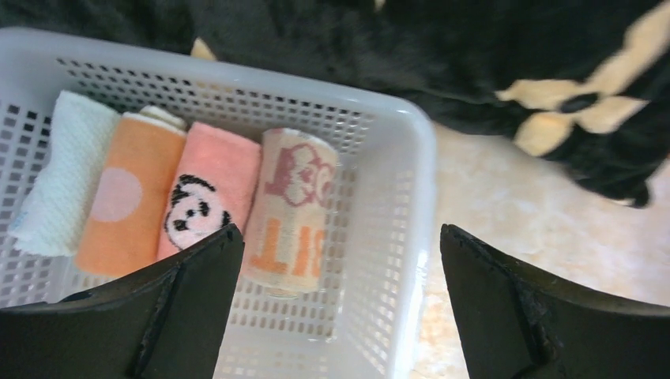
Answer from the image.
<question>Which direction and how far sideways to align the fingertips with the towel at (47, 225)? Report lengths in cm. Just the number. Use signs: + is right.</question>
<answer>-23</answer>
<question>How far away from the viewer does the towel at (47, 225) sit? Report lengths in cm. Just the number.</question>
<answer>26</answer>
